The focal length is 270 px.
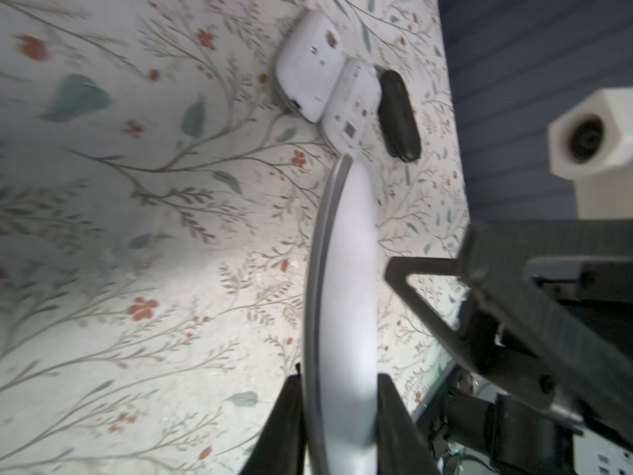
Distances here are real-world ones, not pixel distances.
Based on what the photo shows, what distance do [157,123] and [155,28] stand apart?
0.194 feet

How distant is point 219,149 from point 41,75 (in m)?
0.090

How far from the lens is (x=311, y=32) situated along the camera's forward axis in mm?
234

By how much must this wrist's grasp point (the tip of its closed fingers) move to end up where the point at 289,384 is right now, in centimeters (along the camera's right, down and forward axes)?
(-1.4, -1.4, -2.4)

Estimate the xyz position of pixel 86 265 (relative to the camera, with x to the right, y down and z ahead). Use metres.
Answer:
(-0.122, 0.014, 0.151)

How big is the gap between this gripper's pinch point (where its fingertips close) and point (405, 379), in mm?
289

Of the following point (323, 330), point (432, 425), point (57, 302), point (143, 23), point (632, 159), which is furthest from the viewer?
point (432, 425)

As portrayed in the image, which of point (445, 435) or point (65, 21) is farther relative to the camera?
point (445, 435)

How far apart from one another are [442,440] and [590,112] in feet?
1.317

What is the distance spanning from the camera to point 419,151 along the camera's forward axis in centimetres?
34.7

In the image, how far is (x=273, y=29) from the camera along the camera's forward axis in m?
0.240

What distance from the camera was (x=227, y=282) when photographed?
198 mm

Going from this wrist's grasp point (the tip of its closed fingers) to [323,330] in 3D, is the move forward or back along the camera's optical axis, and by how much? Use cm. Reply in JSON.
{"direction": "back", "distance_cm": 3.2}

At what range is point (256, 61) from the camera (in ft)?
0.744

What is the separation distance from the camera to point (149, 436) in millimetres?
163

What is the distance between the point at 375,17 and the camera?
0.347m

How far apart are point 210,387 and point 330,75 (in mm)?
261

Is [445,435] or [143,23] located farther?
[445,435]

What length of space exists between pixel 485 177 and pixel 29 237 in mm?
663

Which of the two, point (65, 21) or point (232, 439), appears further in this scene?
point (232, 439)

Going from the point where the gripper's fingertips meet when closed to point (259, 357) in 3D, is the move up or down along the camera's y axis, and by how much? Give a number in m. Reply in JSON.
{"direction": "down", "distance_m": 0.037}

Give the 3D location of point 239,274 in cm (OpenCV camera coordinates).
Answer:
(-5.7, 2.6, 20.4)

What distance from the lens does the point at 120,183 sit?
0.534 feet

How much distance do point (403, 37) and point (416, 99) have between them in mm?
86

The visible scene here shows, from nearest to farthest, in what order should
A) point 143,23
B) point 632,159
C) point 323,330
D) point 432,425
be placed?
point 323,330 → point 632,159 → point 143,23 → point 432,425

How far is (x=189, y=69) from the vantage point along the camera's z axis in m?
0.192

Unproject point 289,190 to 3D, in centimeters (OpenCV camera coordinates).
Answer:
(-2.3, -3.9, 23.9)
